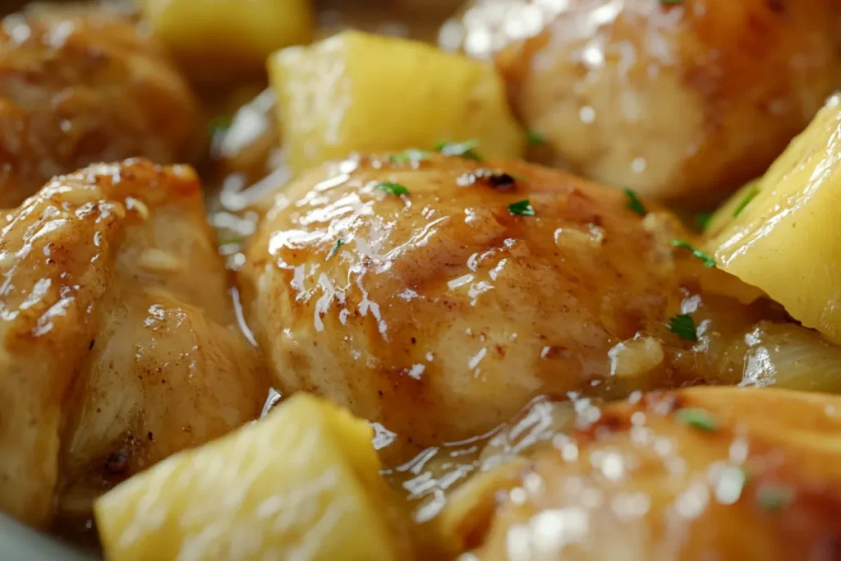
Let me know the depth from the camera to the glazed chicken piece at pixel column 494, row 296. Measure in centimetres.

16.7

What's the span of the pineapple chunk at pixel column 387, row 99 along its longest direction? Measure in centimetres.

3.8

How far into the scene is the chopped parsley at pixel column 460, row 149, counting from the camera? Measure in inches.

7.7

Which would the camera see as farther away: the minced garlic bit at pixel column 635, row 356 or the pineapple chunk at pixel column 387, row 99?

pineapple chunk

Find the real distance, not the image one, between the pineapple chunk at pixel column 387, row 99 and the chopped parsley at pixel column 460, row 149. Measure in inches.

0.7

